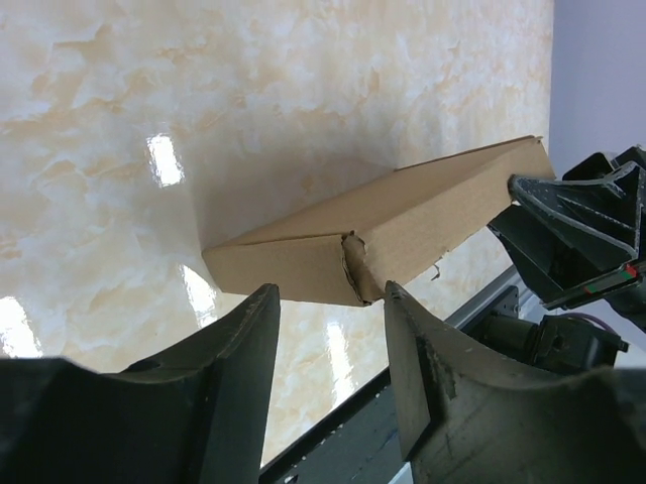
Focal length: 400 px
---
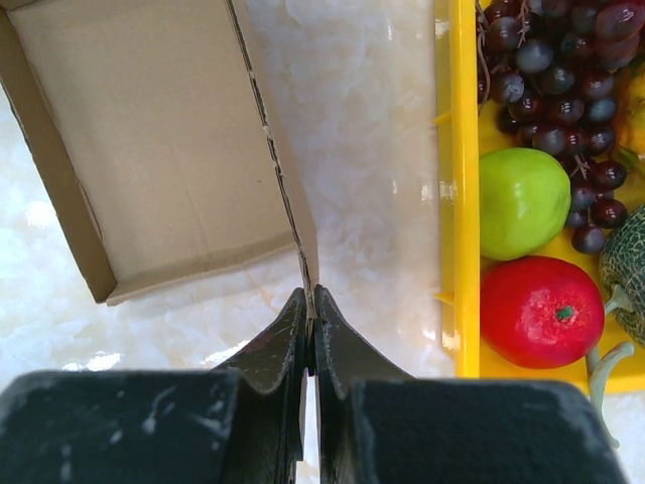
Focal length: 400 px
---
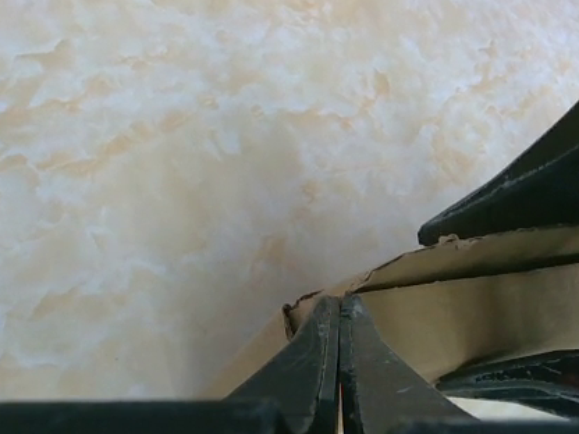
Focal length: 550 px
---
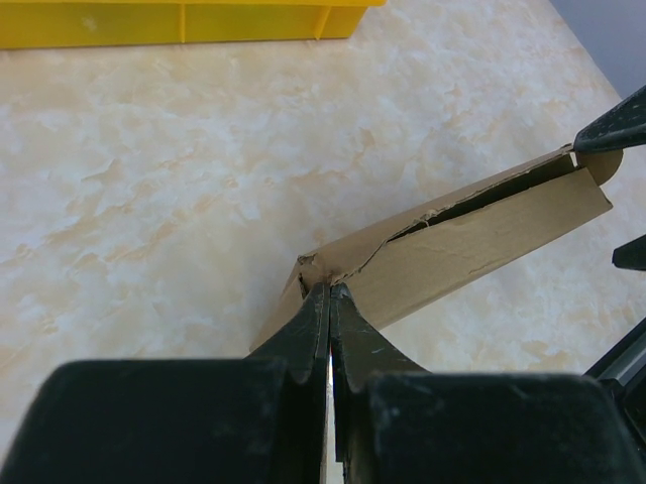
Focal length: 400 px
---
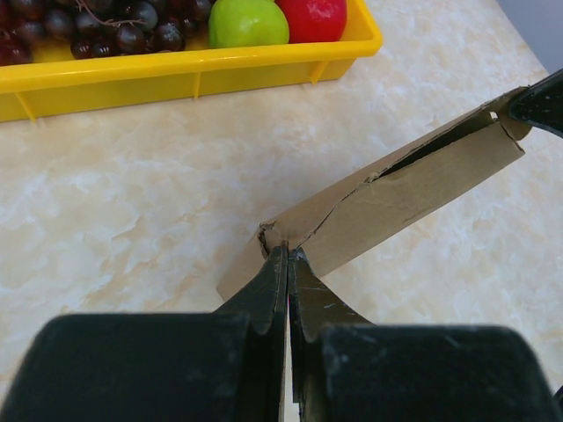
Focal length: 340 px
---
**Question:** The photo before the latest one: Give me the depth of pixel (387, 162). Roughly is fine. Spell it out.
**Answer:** thirty-six centimetres

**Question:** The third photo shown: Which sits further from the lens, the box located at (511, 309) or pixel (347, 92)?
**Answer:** pixel (347, 92)

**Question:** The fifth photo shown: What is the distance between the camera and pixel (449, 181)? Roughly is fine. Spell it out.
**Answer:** nineteen centimetres

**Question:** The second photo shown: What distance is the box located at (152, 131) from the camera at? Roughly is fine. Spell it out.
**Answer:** twenty-six centimetres

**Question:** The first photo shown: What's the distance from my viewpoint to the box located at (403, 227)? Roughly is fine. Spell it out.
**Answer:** seventeen centimetres

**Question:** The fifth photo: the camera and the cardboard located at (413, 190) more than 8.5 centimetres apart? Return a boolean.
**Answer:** true

